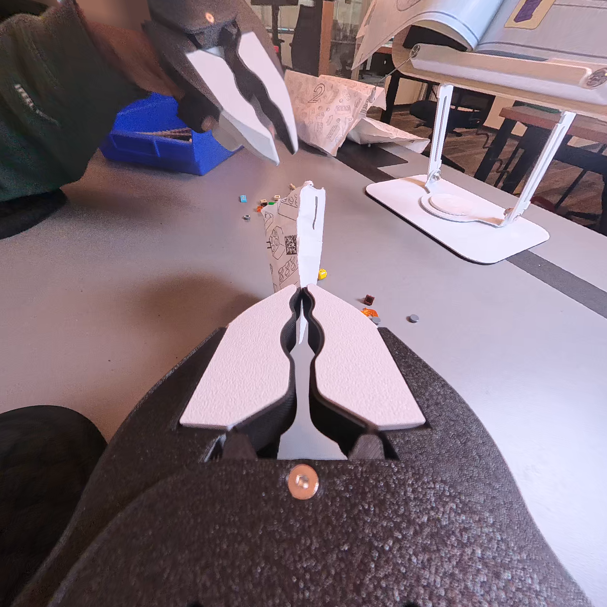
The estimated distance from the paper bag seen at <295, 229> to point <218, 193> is 0.296 meters.
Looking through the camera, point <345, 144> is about 0.580 meters away.
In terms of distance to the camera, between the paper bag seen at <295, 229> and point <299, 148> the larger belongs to point <299, 148>.
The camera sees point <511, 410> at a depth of 0.180 meters.
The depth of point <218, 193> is 0.378 meters.
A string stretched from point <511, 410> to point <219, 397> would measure 0.208 meters.
